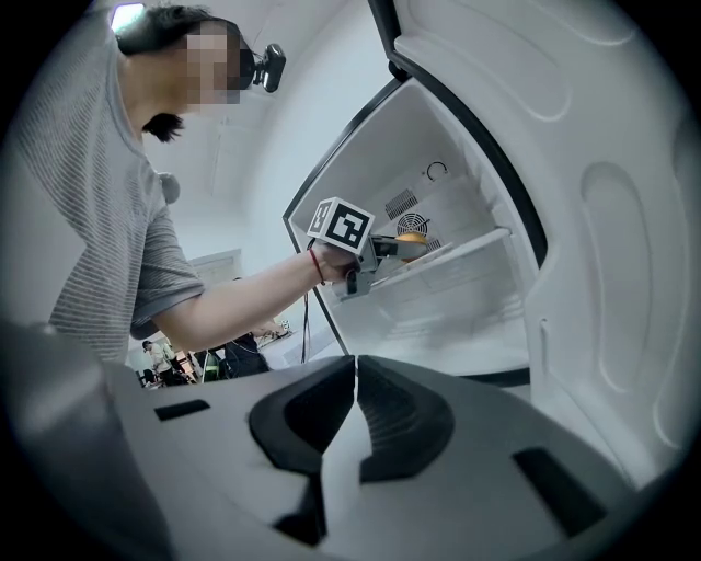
Q1. please estimate depth for the surface at (489, 216)
A1. Approximately 26.6 centimetres.

Q2. the depth at the surface at (481, 164)?
A2. It's about 13.6 centimetres away.

Q3. Can you see whether the surface at (461, 157) or the surface at (321, 375) is farther from the camera?
A3. The surface at (461, 157), it's more distant.

Q4. What depth would a depth sensor at the camera report for the surface at (246, 252)?
A4. It's roughly 215.8 centimetres from the lens.

Q5. What depth does the camera see the surface at (308, 251) at?
A5. Somewhere near 25.1 centimetres.

Q6. I'd like the distance from the camera to the surface at (295, 164).
A6. The camera is 121.0 centimetres from the surface at (295, 164).

